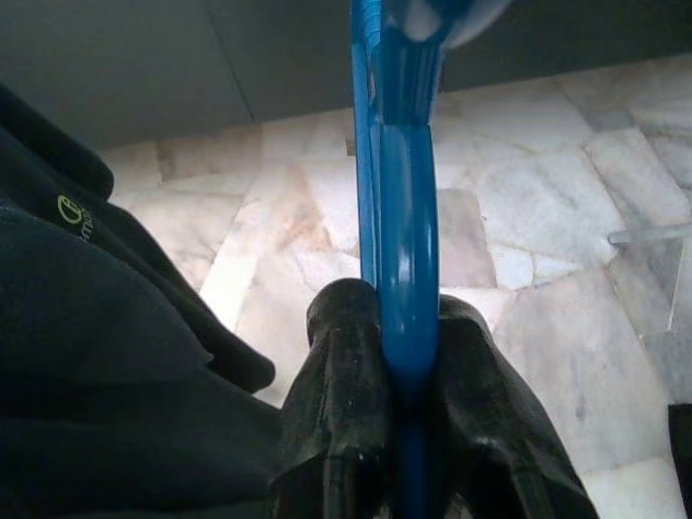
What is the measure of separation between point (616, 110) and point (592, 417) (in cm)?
74.8

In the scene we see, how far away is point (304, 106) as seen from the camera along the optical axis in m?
0.88

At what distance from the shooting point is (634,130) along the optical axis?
1002 mm

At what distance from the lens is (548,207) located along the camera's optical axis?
932mm

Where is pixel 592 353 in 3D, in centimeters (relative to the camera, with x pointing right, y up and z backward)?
(42.8, -16.3, -75.7)

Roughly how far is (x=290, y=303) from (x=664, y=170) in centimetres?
84.2

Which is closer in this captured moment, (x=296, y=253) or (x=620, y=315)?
(x=620, y=315)

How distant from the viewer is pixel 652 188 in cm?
91.1

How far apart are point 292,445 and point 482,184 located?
1009mm

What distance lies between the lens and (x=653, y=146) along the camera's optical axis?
3.180ft

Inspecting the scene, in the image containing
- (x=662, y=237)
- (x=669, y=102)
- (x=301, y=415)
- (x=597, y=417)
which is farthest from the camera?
(x=669, y=102)

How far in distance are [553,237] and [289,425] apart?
93.8 cm

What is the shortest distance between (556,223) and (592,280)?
0.14m

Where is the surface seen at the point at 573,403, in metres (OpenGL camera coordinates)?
(0.374, -0.237, -0.719)

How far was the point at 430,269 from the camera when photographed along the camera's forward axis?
6.8 cm

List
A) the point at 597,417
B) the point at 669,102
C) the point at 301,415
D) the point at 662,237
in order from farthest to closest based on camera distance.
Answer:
the point at 669,102
the point at 662,237
the point at 597,417
the point at 301,415

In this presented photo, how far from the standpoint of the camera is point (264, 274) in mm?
965

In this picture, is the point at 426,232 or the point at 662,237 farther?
the point at 662,237

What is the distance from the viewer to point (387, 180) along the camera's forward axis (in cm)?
7.1

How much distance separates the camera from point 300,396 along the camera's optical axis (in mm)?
64

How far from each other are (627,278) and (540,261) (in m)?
0.16

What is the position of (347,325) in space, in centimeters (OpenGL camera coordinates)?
(0.0, -1.1, -7.5)
